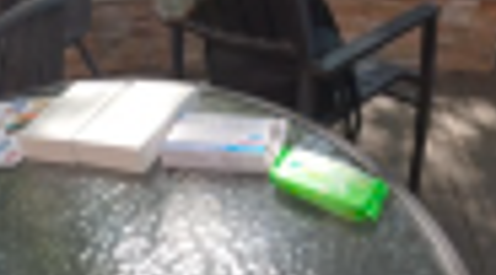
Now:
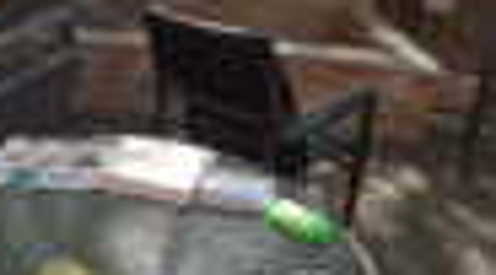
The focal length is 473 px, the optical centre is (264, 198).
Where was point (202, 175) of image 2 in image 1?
[168, 123]
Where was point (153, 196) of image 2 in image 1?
[96, 163]
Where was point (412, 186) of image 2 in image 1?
[487, 122]
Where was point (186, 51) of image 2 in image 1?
out of view
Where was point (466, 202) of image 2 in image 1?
out of view
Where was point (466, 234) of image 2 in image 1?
out of view
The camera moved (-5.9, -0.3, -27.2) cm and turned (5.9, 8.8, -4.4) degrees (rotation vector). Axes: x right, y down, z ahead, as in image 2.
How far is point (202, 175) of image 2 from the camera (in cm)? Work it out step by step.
Match in image 1: (168, 123)
Lens distortion: small
Corrected for the turn = (168, 123) rotated by (-5.9, -8.8, 4.4) degrees = (95, 160)
Parallax in x = 95 - 202 = -107 px
Pixels from centre = 95 - 264 = -169 px
Depth = (focal length * move right - pixels from centre * move ahead) / parallax = (473 * (-5.9) - (-169) * (-27.2)) / (-107) = (-2790.7 - 4596.8) / (-107) = -7387.5 / (-107) = 69.0 cm
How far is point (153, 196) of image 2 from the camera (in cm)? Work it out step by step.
Match in image 1: (96, 163)
Lens distortion: too large to triangulate
Depth ~ 66.8 cm
